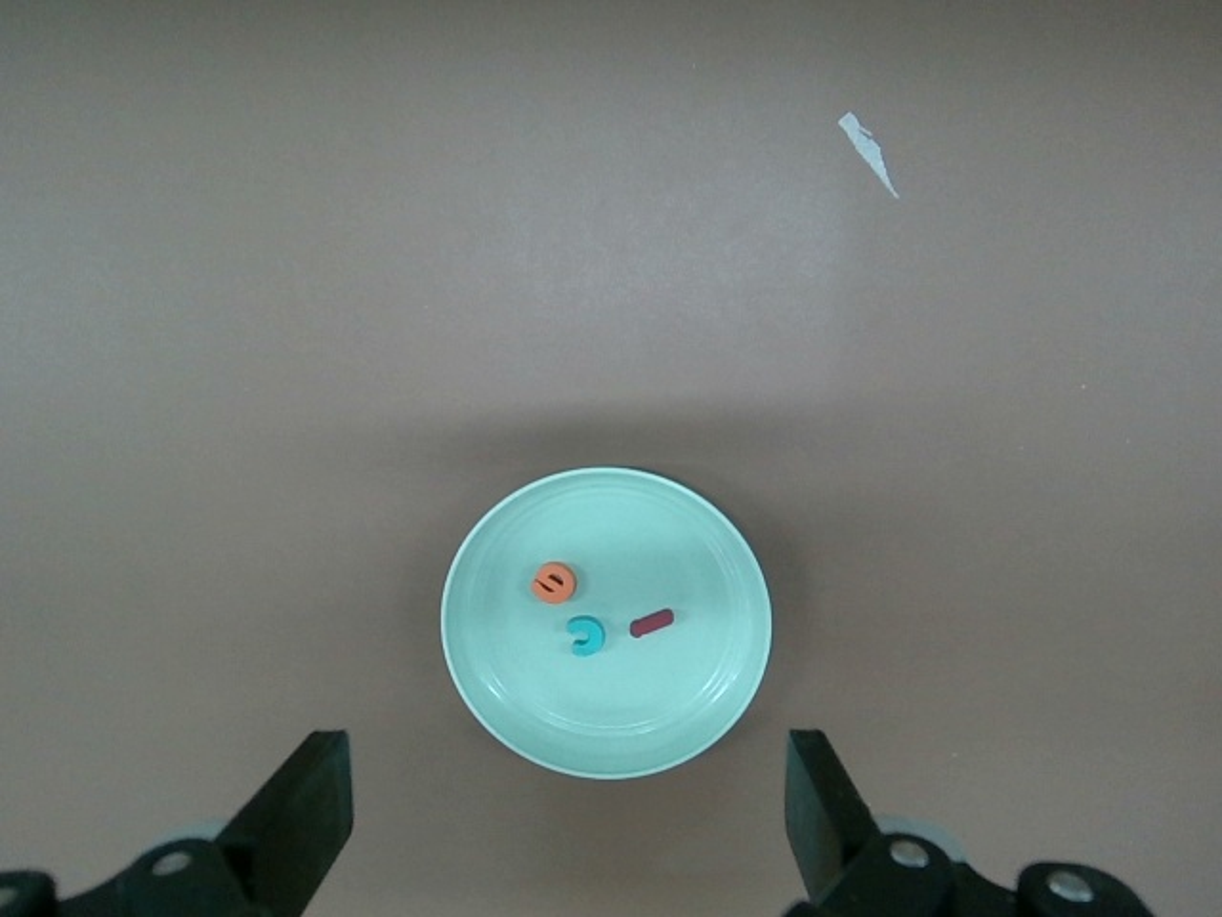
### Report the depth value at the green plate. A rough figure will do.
Roughly 47 cm.

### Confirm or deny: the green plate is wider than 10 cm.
Yes

